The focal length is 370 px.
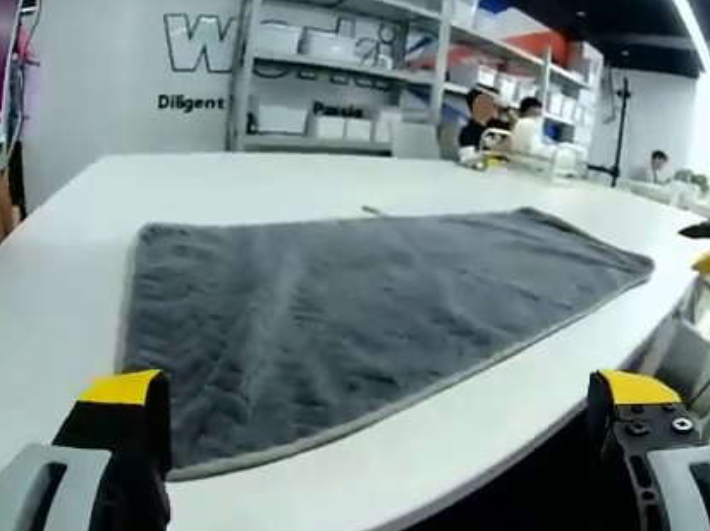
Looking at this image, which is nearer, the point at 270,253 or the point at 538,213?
the point at 270,253

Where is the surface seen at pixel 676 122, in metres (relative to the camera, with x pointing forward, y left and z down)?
(3.778, -5.143, -2.083)

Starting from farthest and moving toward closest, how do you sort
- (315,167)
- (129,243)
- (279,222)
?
(315,167) > (279,222) > (129,243)

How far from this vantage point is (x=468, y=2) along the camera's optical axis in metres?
2.474

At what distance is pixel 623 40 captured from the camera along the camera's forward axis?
3.427m

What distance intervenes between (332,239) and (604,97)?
593.8 centimetres

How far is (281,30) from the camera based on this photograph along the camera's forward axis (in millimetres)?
2164

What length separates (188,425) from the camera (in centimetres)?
16.8

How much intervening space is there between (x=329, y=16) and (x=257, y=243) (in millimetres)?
2976

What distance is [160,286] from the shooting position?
29.3 centimetres

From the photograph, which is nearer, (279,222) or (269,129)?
(279,222)

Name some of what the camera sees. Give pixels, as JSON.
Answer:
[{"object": "white table", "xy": [43, 322]}]

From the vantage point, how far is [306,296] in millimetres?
318

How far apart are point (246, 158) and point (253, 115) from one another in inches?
62.53

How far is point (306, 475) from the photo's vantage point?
0.162m

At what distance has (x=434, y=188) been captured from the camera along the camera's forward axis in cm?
89.6

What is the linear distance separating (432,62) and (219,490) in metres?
3.752

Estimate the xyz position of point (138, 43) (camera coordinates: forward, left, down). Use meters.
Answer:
(1.941, 1.622, -1.531)
